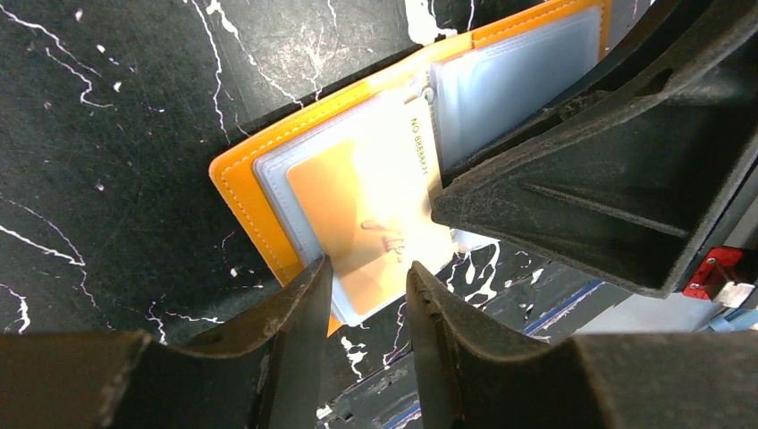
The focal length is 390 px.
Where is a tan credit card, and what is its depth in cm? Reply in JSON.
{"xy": [358, 183], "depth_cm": 13.9}
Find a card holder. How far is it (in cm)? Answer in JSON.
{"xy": [464, 71], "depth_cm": 13.5}
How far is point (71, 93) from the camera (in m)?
0.095
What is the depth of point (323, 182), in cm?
13.2
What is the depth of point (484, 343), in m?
0.069
